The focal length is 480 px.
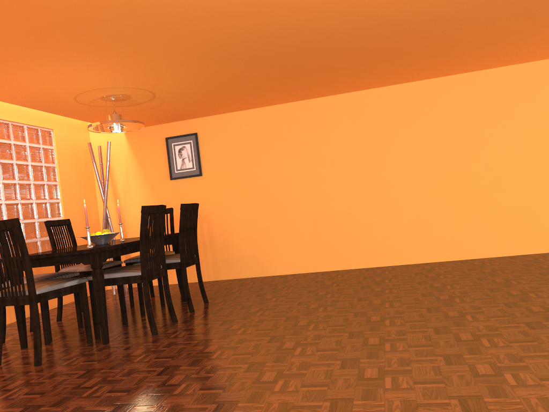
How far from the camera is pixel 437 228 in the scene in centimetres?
447

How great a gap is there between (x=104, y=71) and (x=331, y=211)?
2488 mm

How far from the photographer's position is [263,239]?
4862 millimetres

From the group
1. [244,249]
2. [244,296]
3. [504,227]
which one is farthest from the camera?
[244,249]

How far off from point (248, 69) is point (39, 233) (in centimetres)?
250

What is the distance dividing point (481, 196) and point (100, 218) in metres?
3.95

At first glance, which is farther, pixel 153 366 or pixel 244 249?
pixel 244 249

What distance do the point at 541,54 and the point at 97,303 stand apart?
3.99 m

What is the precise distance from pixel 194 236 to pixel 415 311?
1.79 metres

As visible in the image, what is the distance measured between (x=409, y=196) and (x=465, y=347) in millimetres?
2608

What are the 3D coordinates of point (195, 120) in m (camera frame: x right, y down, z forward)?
(-0.83, -0.90, 5.00)

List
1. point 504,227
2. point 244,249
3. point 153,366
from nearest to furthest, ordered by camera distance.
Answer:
point 153,366 → point 504,227 → point 244,249

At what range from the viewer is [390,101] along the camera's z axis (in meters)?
4.54

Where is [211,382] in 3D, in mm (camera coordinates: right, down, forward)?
(-263, 738, 1986)

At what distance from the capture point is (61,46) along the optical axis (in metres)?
2.62

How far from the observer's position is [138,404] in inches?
72.4

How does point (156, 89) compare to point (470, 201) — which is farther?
point (470, 201)

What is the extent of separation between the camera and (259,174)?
4.85 metres

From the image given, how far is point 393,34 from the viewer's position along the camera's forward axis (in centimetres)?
307

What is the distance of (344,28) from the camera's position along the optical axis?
9.40ft

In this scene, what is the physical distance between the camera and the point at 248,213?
4890 millimetres

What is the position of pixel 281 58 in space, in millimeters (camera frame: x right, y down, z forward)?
(47, -1023, 3304)
